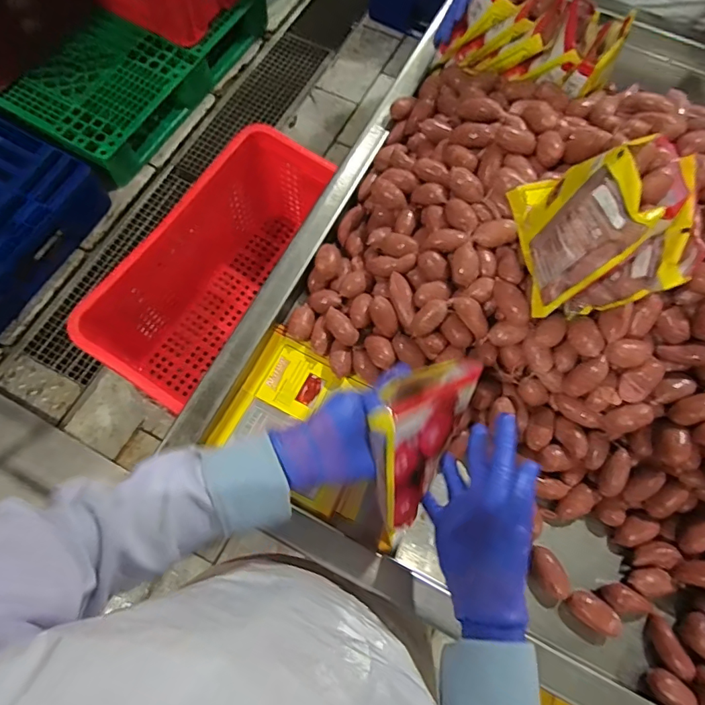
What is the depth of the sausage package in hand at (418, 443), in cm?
49.8
